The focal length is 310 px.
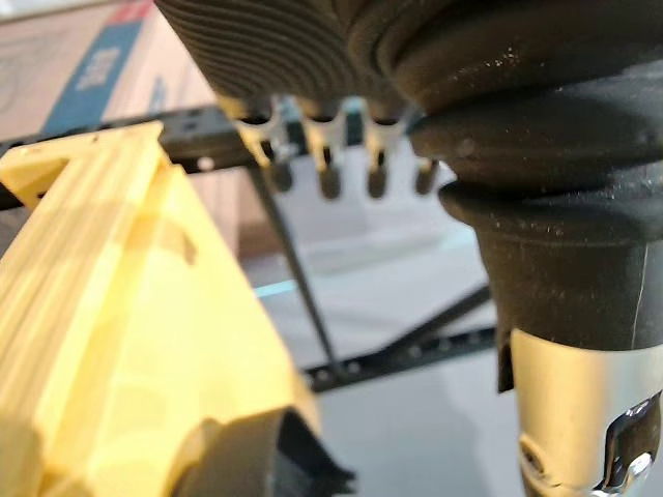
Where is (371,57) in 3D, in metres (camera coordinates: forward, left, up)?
(0.063, -0.005, 0.040)

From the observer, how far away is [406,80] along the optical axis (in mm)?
62

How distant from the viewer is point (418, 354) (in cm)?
54.2

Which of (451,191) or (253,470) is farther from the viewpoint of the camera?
(253,470)

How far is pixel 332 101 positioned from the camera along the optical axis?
9.5 cm

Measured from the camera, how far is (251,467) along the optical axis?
0.102 m

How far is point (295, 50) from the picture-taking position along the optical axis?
0.076 m

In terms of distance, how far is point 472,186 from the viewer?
0.061 m

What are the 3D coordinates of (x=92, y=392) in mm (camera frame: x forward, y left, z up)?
(89, 72, -38)

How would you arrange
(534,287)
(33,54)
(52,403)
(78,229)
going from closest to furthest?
(534,287) < (52,403) < (78,229) < (33,54)

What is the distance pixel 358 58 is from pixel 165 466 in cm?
13.5

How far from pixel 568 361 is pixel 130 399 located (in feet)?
0.396

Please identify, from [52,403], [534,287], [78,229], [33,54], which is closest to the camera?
[534,287]

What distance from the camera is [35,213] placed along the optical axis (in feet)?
0.424

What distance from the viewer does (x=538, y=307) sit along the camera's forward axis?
6.3 centimetres

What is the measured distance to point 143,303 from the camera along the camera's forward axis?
0.373 ft

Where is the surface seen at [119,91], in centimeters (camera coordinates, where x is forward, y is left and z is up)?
(38.7, 28.2, 21.0)

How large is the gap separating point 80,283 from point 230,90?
80mm

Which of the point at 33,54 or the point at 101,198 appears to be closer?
the point at 101,198

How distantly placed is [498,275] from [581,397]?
35mm

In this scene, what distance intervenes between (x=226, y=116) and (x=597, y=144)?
17.6 centimetres

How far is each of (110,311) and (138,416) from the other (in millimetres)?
36

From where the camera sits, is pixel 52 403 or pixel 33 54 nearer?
pixel 52 403
